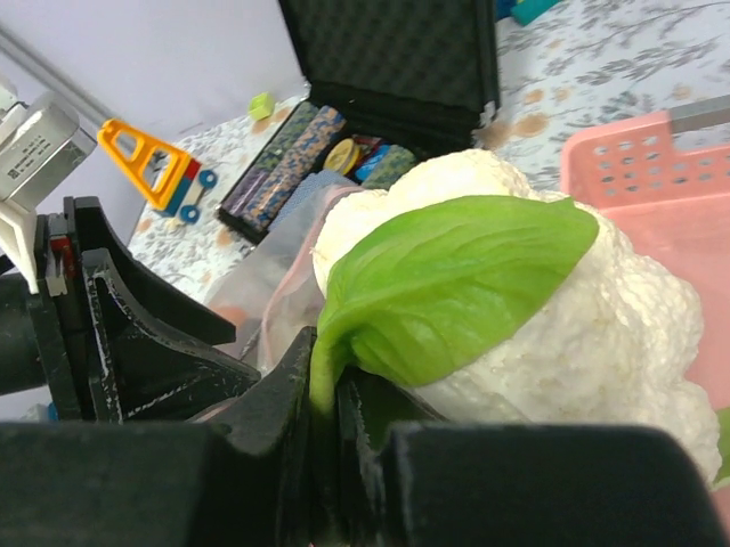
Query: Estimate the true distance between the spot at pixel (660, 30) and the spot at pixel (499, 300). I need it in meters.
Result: My estimate is 0.512 m.
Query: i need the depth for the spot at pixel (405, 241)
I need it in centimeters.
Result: 9.5 cm.
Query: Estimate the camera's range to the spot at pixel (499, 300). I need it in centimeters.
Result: Somewhere near 8.7 cm.
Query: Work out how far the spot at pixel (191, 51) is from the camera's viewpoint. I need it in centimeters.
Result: Around 72.0 cm.
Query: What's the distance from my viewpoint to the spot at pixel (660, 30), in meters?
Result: Roughly 0.472 m.
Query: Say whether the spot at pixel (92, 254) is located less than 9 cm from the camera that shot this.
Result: no
